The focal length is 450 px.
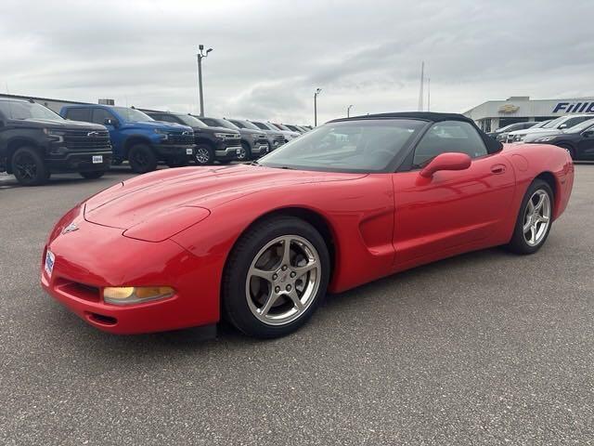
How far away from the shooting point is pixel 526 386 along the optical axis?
1.93m

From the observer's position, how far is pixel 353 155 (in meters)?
3.15

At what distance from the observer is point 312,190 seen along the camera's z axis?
2461mm

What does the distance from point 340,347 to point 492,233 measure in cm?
184

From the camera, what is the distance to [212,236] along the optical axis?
2072mm

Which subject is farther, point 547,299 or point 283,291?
point 547,299

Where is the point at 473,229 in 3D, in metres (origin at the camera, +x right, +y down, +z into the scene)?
(1.29, 0.05, 3.27)

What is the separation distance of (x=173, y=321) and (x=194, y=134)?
1019 centimetres

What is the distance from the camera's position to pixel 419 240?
2.91 m

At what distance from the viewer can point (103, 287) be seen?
78.0 inches

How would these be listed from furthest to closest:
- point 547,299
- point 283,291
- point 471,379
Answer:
1. point 547,299
2. point 283,291
3. point 471,379

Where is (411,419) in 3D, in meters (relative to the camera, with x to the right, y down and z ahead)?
(0.44, 0.76, 1.72)

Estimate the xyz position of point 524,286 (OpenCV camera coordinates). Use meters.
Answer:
(1.58, 0.44, 3.10)

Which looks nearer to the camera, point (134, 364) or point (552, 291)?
point (134, 364)

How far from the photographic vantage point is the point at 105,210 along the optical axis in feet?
8.26

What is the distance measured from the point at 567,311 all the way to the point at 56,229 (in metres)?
3.08

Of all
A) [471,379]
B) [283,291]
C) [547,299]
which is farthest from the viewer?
[547,299]

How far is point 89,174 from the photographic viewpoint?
995cm

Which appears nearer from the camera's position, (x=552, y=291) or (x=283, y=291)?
(x=283, y=291)

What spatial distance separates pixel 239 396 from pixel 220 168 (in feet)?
6.28

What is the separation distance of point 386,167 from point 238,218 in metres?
1.18

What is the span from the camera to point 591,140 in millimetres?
12625

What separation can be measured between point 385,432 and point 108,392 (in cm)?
115
